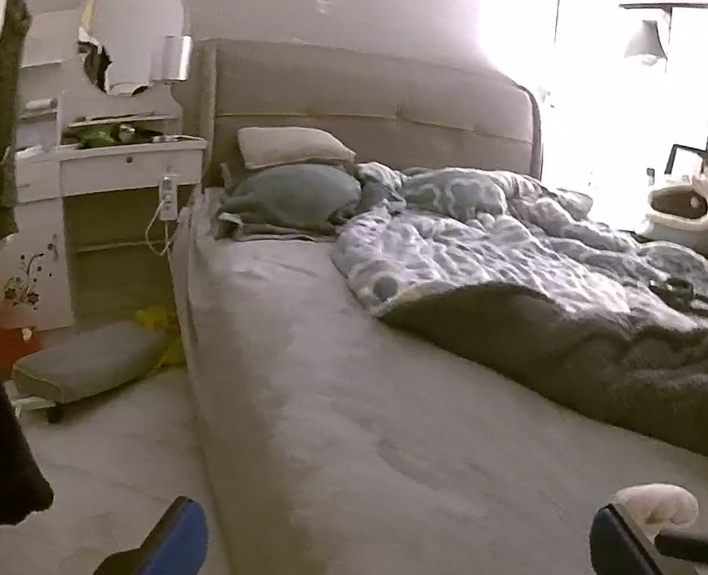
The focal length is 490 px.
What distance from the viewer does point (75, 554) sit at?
71.0cm

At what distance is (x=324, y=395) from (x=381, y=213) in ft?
2.697

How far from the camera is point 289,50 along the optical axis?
171.3cm

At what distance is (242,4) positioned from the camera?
5.458ft

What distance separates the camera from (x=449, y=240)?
4.040 feet

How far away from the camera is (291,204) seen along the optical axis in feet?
4.196

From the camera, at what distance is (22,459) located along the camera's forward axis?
473mm

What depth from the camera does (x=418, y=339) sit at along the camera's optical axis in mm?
671

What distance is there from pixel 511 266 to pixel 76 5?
1.775 metres

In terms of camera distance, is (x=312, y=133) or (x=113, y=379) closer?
(x=113, y=379)

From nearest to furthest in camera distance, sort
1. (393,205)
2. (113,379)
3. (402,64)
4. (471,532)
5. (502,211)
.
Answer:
(471,532) < (113,379) < (393,205) < (502,211) < (402,64)

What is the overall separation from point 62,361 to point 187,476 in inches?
21.51

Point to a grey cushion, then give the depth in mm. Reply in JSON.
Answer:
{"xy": [89, 358], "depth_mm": 1235}

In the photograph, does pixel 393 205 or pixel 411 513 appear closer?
pixel 411 513

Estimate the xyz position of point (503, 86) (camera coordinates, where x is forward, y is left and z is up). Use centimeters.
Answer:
(208.1, -66.6, 95.8)

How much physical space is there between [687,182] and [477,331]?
1801mm

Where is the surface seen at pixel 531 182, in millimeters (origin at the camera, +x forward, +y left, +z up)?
(1861, -700, 439)

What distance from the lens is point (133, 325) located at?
4.879 ft
